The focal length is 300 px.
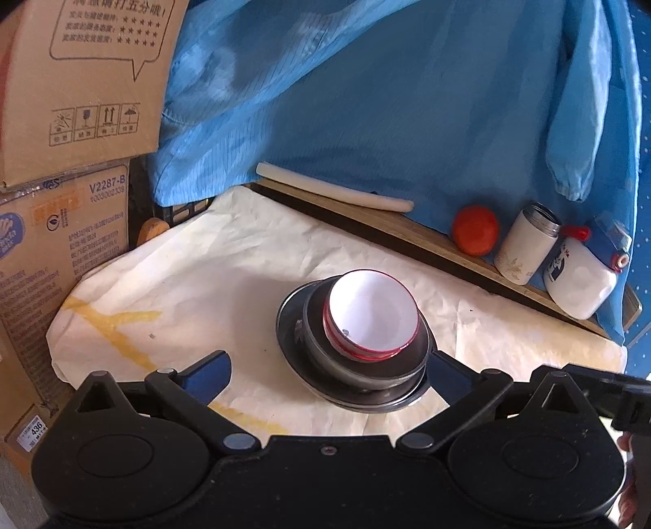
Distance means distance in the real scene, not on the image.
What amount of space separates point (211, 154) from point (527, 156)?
400 mm

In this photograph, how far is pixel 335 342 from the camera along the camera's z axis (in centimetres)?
24.0

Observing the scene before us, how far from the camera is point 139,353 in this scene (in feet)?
0.746

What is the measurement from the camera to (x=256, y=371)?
0.256 meters

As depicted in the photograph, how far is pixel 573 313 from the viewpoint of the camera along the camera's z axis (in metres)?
0.326

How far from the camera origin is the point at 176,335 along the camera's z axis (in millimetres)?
255

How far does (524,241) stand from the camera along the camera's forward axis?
0.325m

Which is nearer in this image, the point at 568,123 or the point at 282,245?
the point at 568,123

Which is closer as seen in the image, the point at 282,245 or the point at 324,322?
the point at 324,322

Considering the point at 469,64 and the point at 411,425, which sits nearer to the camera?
the point at 411,425

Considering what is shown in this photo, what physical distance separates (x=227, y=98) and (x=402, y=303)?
0.821ft

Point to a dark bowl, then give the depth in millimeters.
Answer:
[366,366], 237 millimeters

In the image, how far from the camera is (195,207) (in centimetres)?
40.6

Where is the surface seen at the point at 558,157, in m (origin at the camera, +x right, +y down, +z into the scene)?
(0.247, -0.143, 0.238)

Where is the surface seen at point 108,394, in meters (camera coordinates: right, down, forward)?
(-0.070, 0.033, 0.072)

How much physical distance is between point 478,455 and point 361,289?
0.220 metres

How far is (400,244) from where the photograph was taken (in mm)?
421

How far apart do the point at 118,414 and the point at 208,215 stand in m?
0.385
